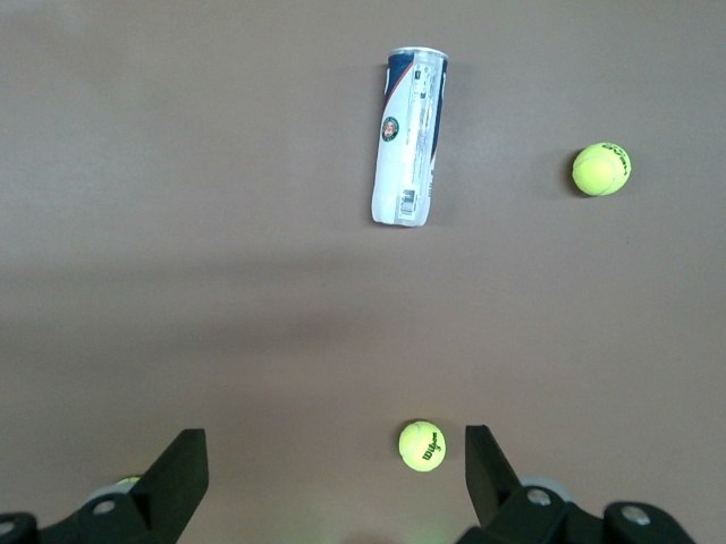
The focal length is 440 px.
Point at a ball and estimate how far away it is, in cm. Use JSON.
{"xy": [601, 169], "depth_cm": 53.7}
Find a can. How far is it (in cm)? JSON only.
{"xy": [416, 68], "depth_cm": 51.8}
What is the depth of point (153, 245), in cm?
63.3
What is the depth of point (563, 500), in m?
0.10
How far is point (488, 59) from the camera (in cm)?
57.2
